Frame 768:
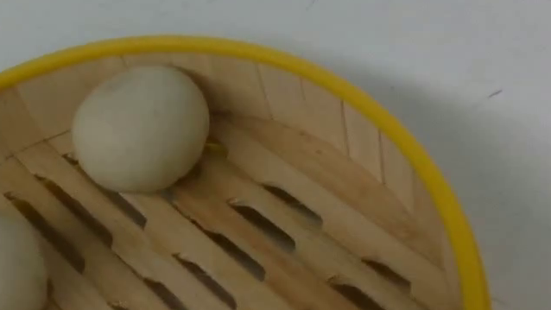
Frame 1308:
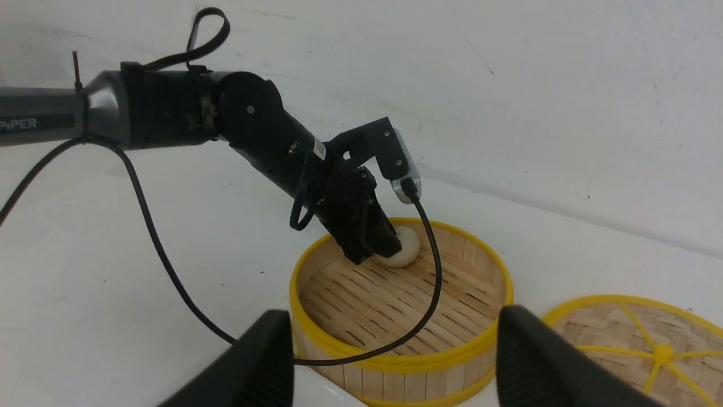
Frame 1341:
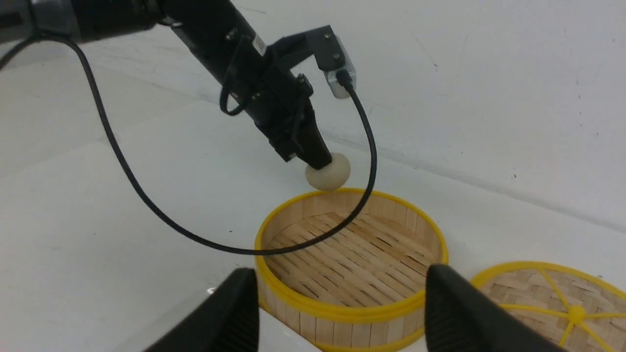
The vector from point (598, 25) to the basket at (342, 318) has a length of 496 mm.
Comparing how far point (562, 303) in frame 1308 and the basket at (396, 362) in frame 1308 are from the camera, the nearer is the basket at (396, 362) in frame 1308.
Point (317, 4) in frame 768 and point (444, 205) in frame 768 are 190 mm apart.
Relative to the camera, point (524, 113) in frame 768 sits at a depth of 342 mm.
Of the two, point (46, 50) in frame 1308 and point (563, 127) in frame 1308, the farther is point (46, 50) in frame 1308.
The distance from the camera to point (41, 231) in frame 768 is 295 mm.
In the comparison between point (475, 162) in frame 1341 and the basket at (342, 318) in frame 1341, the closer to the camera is the basket at (342, 318) in frame 1341.
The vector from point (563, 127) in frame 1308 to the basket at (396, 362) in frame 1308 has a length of 438 mm.
